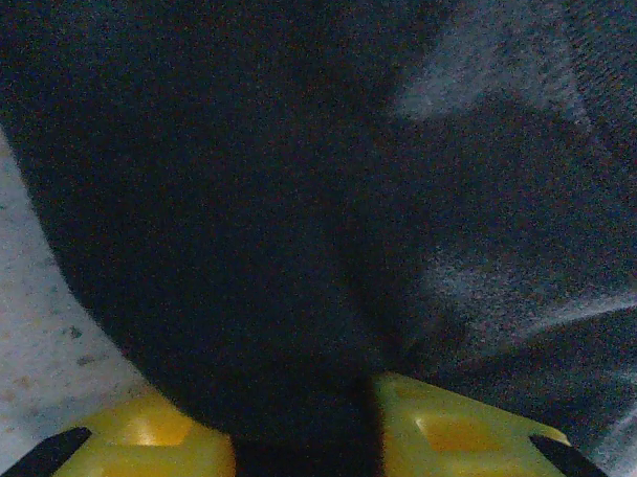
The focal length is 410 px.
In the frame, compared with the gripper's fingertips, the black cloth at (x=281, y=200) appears higher.
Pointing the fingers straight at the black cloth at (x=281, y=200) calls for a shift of 5 millimetres left and 45 millimetres up.
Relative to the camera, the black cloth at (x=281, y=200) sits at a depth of 75 millimetres.
